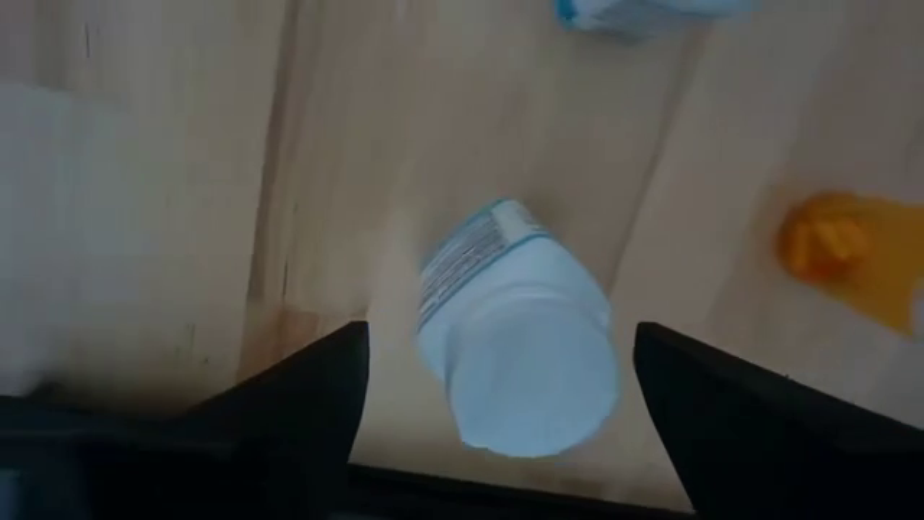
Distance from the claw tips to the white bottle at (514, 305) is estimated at 0.4 in.
